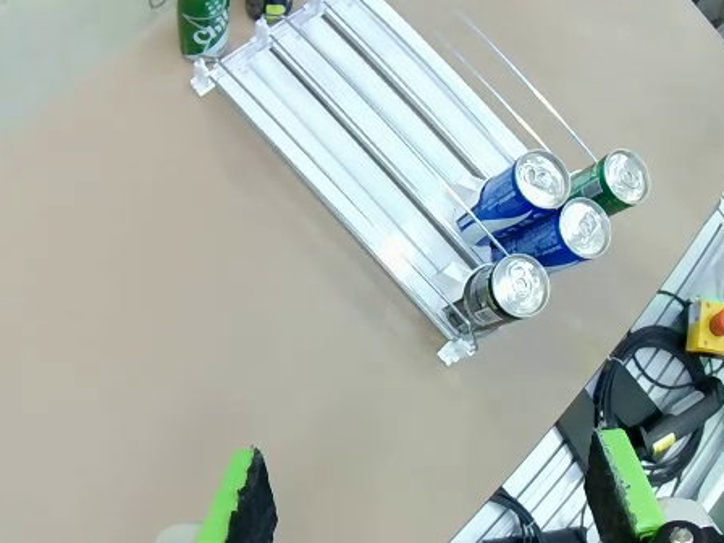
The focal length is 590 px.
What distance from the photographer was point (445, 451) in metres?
0.54

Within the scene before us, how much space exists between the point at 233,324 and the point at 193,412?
89mm

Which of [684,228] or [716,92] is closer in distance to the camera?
[684,228]

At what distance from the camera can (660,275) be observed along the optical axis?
2.102 ft

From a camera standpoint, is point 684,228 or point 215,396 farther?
point 684,228

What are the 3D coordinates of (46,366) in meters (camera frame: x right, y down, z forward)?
(-0.289, 0.084, 0.478)

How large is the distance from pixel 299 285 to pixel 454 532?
28.3cm

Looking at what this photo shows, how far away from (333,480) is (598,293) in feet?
1.15

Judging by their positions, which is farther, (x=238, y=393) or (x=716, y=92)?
(x=716, y=92)

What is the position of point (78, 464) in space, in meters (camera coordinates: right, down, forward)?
(-0.258, 0.172, 0.468)

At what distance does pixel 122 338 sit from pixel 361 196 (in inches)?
10.32

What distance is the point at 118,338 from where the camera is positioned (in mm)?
499

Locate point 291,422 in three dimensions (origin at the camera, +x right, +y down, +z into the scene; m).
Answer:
(-0.064, 0.137, 0.518)

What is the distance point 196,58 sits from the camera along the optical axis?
1.817ft

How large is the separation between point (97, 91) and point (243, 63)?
15.2 cm

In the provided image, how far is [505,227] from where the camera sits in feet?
1.69

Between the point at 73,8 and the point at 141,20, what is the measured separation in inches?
8.72

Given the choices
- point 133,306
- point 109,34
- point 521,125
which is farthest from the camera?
point 109,34

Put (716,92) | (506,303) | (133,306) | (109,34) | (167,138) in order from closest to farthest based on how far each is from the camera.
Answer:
(506,303) < (133,306) < (167,138) < (716,92) < (109,34)

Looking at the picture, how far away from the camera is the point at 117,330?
499 millimetres

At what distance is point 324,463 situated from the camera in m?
0.52

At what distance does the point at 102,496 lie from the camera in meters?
0.47

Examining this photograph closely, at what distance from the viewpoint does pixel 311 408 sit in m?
0.52
